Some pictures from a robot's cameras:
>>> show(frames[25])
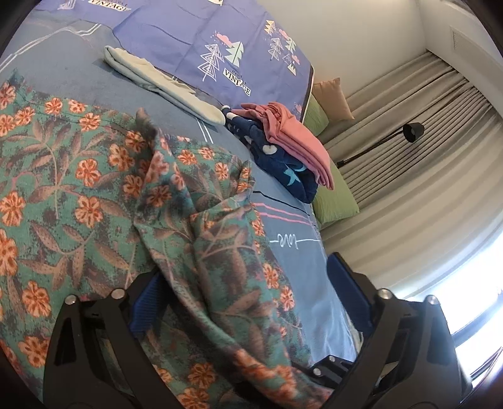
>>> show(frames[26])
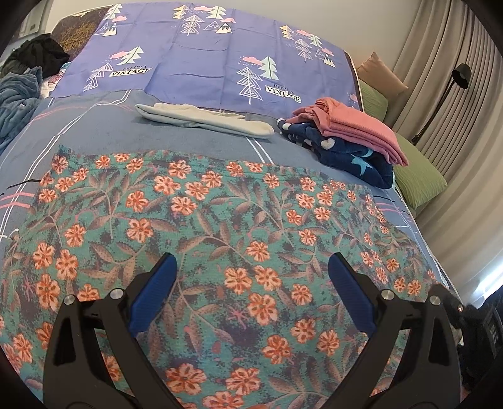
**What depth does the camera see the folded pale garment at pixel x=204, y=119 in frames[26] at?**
Around 27.1 centimetres

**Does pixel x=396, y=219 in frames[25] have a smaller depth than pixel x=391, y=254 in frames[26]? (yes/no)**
No

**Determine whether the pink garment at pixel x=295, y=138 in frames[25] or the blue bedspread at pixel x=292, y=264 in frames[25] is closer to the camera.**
The blue bedspread

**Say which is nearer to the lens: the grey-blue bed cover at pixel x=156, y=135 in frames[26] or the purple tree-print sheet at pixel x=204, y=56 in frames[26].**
The grey-blue bed cover

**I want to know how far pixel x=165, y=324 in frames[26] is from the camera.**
Around 8.6 centimetres

